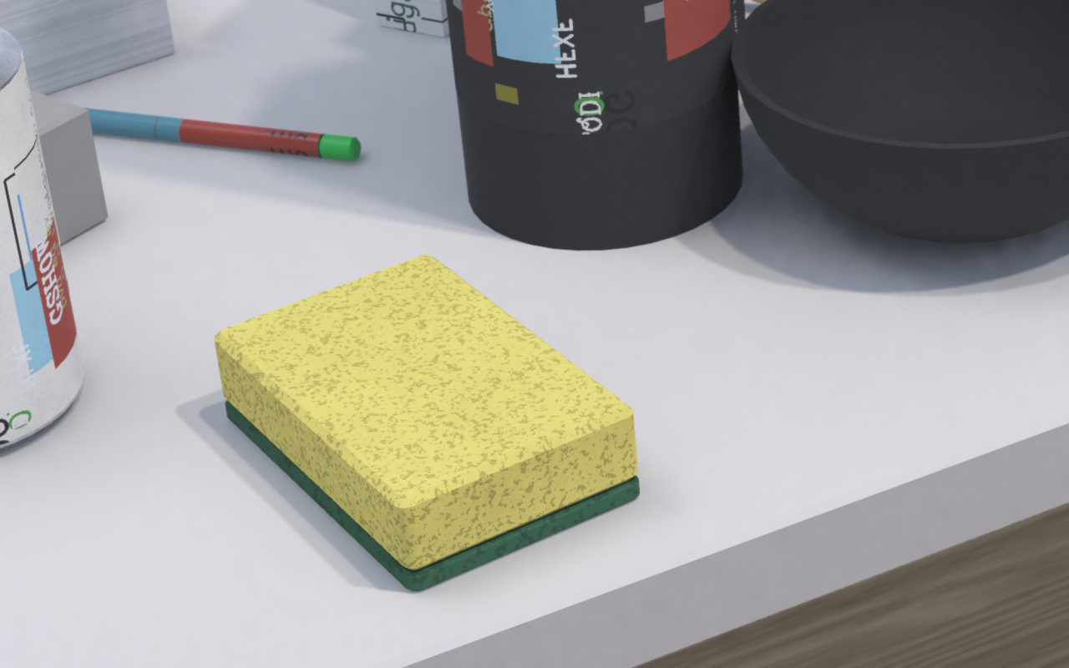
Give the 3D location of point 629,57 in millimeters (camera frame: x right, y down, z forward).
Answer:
(28, -82, 831)

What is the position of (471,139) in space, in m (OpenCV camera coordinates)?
(-0.019, -0.060, 0.871)

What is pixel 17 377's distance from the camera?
0.782 meters

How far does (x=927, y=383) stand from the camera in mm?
782

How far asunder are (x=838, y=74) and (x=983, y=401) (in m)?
0.166

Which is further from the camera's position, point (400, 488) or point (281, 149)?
point (281, 149)

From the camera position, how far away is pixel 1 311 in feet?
2.529

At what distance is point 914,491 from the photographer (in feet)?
2.453

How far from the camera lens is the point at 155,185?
3.039 ft

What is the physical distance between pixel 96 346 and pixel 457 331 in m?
0.128

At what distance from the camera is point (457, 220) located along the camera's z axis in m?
0.888

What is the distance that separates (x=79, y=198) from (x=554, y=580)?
10.03 inches

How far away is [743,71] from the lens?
842 millimetres

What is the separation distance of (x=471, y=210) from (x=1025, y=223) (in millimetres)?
179

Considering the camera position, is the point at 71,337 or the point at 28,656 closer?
the point at 28,656

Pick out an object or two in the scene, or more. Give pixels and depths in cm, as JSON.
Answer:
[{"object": "sponge", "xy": [427, 420], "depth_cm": 73.5}]

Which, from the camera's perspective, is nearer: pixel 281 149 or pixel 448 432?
pixel 448 432

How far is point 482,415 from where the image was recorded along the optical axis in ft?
2.410
